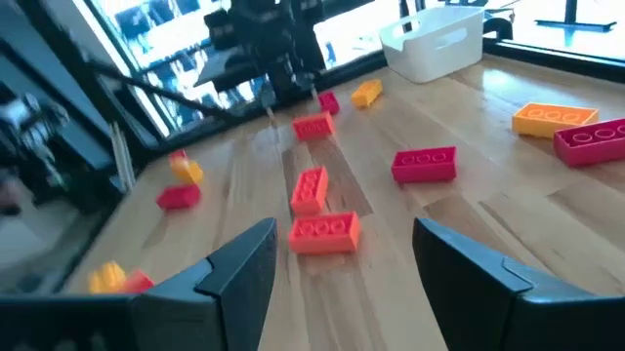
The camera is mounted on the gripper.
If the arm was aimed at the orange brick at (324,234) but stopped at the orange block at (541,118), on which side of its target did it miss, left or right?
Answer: right
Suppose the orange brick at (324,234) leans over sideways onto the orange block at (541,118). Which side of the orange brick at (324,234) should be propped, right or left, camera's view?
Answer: right
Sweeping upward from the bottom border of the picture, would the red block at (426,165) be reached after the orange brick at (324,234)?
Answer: yes
